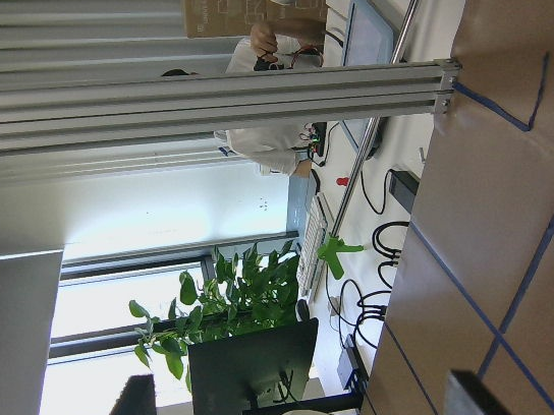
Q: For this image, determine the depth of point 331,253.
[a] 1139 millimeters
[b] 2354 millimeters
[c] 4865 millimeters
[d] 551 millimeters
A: [a] 1139 millimeters
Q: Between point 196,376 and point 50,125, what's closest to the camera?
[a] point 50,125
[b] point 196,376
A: [a] point 50,125
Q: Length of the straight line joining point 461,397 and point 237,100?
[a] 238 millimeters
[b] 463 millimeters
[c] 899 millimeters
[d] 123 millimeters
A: [b] 463 millimeters
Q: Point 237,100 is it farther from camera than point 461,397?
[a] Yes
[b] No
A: [a] Yes
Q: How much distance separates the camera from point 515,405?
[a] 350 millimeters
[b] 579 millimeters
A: [b] 579 millimeters
